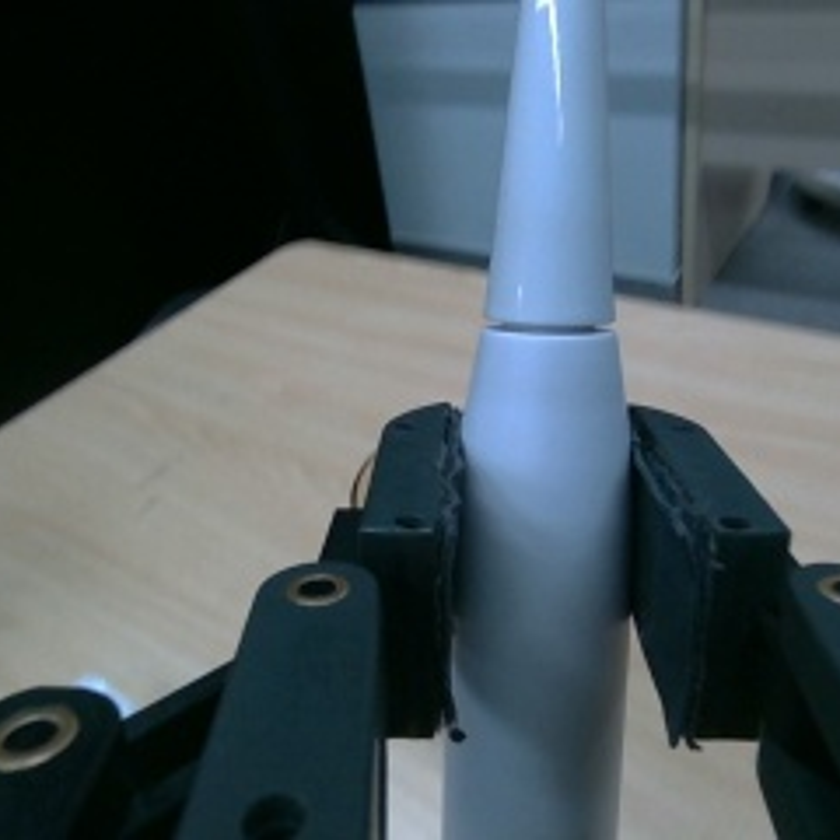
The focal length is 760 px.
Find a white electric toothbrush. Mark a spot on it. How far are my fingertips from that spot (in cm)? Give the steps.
Where the fingertips would meet: at (530, 478), depth ≈ 11.2 cm
White electric toothbrush: at (540, 568), depth ≈ 9.2 cm
Ahead = object depth − fingertip depth = 9.2 − 11.2 = -2.0 cm
Right of the fingertips ≈ 0.0 cm
Down from the fingertips ≈ 1.0 cm
Straight-line distance = √(ahead² + right² + down²) = √((-2.0)² + 0.0² + 1.0²) = 2.2 cm
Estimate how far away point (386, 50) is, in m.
1.60
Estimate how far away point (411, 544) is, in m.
0.07
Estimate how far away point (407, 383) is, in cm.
49.0
